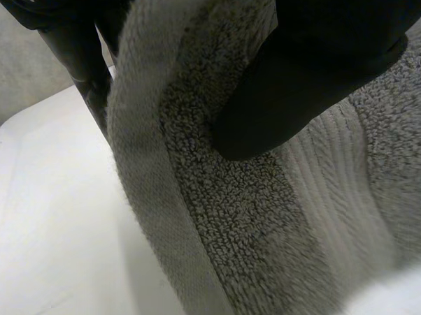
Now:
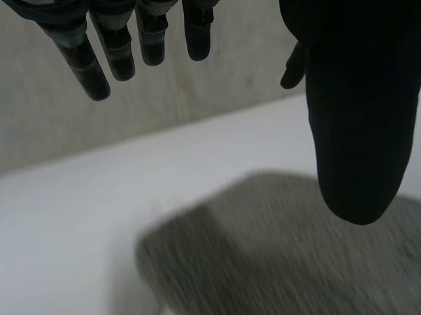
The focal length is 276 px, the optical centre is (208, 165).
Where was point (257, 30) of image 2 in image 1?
out of view
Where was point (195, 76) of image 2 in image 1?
out of view
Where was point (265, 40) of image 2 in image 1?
out of view
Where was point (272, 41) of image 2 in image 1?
out of view
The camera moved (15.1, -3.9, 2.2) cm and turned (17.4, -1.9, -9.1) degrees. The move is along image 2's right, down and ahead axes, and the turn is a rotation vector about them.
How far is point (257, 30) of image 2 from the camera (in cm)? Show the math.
Match in image 1: out of view, so can't triangulate
Estimated depth ≈ 71.6 cm
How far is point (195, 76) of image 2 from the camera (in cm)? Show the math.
Match in image 1: out of view, so can't triangulate
Estimated depth ≈ 70.9 cm
